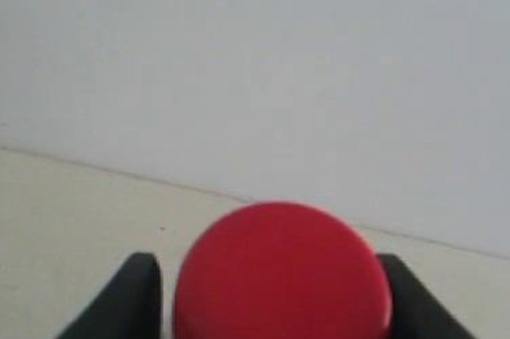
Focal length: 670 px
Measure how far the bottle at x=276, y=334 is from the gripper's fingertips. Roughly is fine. About 3 cm.
